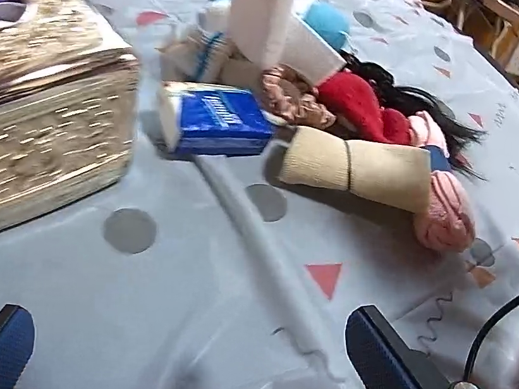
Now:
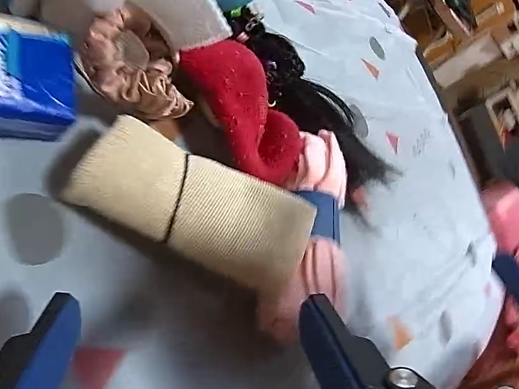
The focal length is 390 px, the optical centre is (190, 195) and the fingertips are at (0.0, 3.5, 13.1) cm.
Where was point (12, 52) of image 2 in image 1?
[224, 100]
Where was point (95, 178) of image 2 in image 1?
[297, 162]
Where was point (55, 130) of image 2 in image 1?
[261, 145]
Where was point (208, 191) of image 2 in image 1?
[364, 154]
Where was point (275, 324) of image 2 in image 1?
[429, 230]
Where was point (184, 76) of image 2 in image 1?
[323, 99]
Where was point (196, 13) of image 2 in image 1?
[320, 57]
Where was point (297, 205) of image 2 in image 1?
[418, 151]
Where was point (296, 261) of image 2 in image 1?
[428, 183]
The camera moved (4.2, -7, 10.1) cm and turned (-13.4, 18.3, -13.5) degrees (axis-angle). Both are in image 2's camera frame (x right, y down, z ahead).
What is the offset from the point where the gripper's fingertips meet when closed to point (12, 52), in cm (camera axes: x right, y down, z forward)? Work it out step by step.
Same point in image 1: (224, 100)
Lens distortion: too large to triangulate
Depth by eye ~ 15.0 cm
Right of the camera ~ -7.8 cm
Down from the camera ~ -6.3 cm
Offset = (right, down, depth) - fingertips = (-7.8, -6.3, 15.0) - (0.0, 3.5, 13.1) = (-7.8, -9.8, 1.9) cm
Would closing now pinch that exact spot? no
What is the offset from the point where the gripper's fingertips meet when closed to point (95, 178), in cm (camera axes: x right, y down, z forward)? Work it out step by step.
Same point in image 1: (297, 162)
Lens distortion: small
Without the rotation = (297, 162) rotated by (13.4, -18.3, 13.5) degrees = (188, 82)
Disparity in y = 82 - 178 = -96 px
Pixels from centre = 82 - 195 = -113 px
Depth = (focal length * move down - pixels from centre * move ahead) / disparity = (390 * (-7) - (-113) * 10.1) / (-96) = (-2730 - (-1141.3)) / (-96) = -1588.7 / (-96) = 16.5 cm
Right of the camera = (x - centre x) * depth / focal length = (95 - 190) * 16.5 / 390 = -4.0 cm
Down from the camera = (y - centre y) * depth / focal length = (178 - 195) * 16.5 / 390 = -0.7 cm
Offset = (right, down, depth) - fingertips = (-4.0, -0.7, 16.5) - (0.0, 3.5, 13.1) = (-4.0, -4.2, 3.4) cm
Would closing now pinch that exact spot? no
